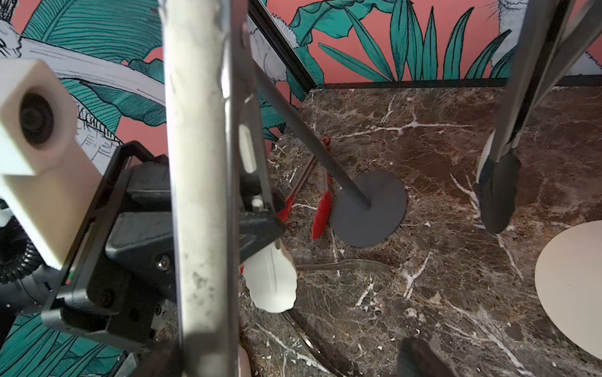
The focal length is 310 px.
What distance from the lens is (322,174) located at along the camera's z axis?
0.667 metres

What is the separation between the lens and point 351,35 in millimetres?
676

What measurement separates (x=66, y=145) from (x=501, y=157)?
9.17 inches

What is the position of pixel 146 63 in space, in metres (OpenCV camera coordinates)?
(-0.327, -0.246, 0.632)

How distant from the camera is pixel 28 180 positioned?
0.116 meters

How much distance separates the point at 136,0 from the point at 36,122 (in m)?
0.632

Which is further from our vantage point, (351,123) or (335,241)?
(351,123)

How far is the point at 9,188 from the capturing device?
0.109m

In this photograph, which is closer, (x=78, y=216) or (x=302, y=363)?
(x=78, y=216)

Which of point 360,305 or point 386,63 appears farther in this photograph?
point 386,63

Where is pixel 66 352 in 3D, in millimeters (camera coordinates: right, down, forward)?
(-507, 326, 664)

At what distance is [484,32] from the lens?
519 mm

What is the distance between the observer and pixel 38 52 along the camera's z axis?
516mm

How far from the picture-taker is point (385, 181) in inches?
22.03

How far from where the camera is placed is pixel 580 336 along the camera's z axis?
1.085 feet

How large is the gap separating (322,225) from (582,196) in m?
0.352

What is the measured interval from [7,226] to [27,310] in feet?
0.193

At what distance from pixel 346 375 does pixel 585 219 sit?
33.7cm

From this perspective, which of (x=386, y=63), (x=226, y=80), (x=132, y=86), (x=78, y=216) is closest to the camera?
(x=226, y=80)

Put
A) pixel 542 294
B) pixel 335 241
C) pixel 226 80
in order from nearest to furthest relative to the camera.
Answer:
pixel 226 80 → pixel 542 294 → pixel 335 241

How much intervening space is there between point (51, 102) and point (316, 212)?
0.528 meters

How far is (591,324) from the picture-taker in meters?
0.331

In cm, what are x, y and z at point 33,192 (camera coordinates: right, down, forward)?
(-10.7, 0.1, 11.9)
